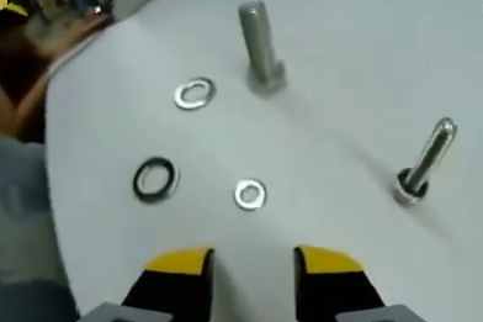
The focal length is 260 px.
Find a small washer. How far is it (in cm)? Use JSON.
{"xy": [248, 184], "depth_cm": 15.4}
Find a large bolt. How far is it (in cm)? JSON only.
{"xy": [266, 72], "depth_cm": 18.7}
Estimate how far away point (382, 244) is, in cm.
11.4
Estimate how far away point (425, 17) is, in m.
0.229
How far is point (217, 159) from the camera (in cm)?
17.1
